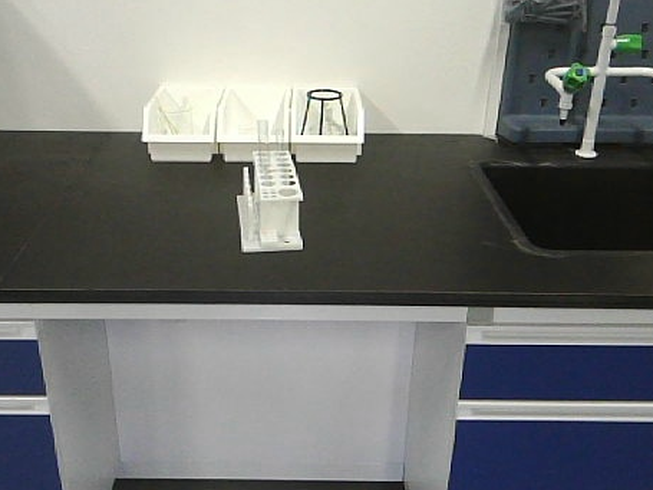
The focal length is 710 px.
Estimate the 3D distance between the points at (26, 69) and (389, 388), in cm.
112.5
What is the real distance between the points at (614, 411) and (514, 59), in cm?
81.9
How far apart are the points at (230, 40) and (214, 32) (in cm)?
4.0
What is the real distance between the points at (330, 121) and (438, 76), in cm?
27.6
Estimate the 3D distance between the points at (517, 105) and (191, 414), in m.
1.041
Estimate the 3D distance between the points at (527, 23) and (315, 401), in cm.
95.8
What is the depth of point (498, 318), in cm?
108.3
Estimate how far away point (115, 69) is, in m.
1.669
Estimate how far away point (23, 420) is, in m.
1.203
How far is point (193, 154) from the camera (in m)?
1.512
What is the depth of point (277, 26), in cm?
161.0
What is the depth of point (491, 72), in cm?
163.2
